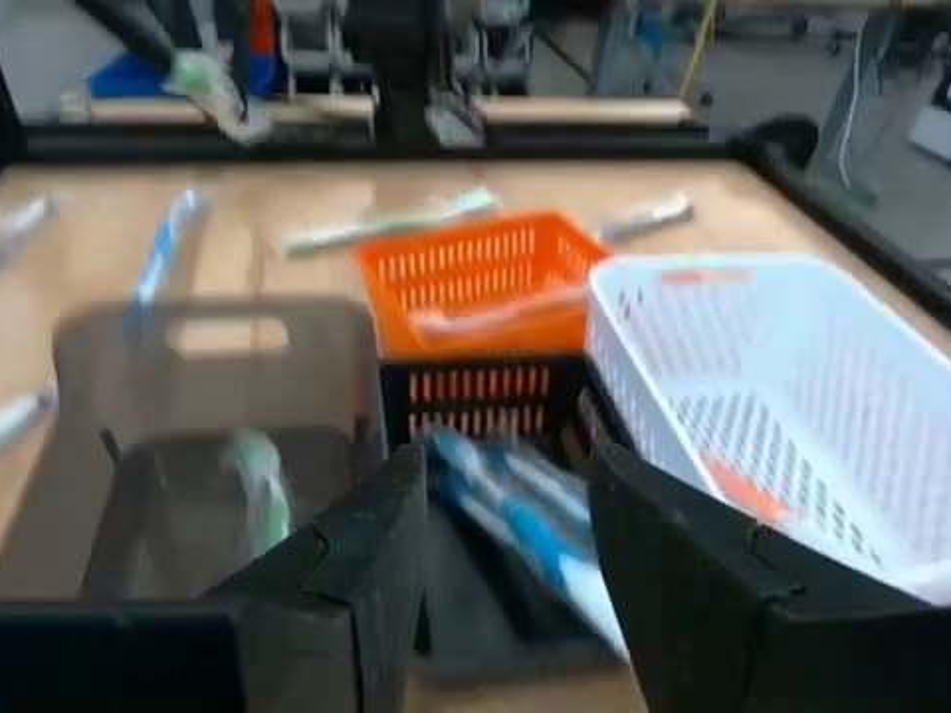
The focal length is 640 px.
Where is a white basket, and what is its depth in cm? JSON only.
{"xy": [767, 373], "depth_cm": 38.9}
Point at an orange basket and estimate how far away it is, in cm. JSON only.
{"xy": [464, 268], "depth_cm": 43.1}
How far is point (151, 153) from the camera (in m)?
0.581
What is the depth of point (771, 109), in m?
3.211
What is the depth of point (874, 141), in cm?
288.5
